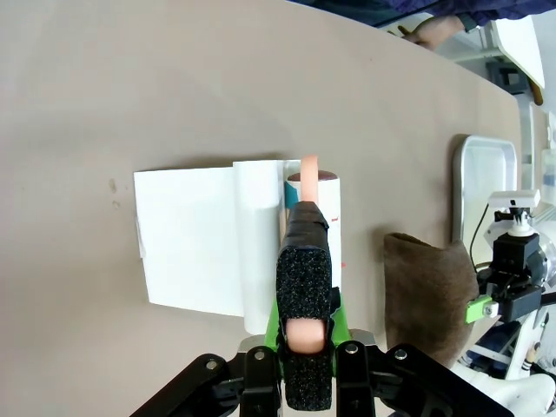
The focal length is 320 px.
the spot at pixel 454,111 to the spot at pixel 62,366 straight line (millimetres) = 591
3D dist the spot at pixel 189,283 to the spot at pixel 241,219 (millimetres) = 71
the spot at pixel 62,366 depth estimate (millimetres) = 194
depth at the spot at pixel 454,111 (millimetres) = 430
